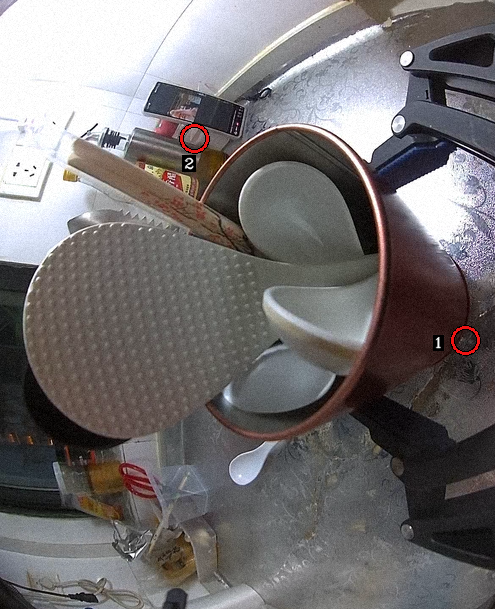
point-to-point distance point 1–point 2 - 0.46 meters
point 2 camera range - 0.38 meters
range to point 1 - 0.13 meters
